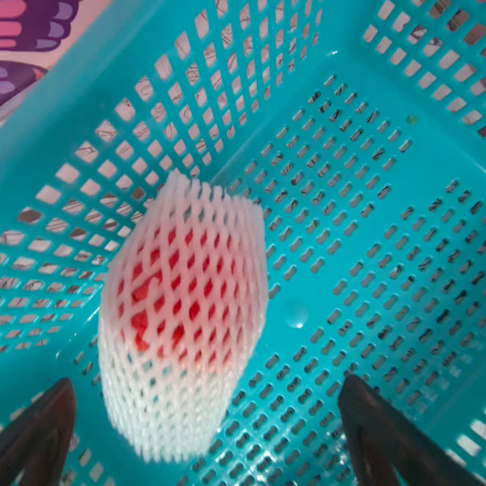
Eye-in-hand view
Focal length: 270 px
<question>The teal basket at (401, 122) on the left side of the tool? (Y/N)</question>
<answer>N</answer>
<question>How far ahead of the fingertips, in the direction they point, is the teal basket? Reply in plain English.</question>
<answer>Along where the gripper points, the separation between its tips and the teal basket is 12.6 centimeters.</answer>
<question>Looking through the gripper camera, what's the vertical distance between the gripper's aim line and the teal basket? Reply in plain English.</question>
<answer>The up/down offset of the teal basket from the tool axis, in the gripper frame, is 7.2 centimeters up.</answer>
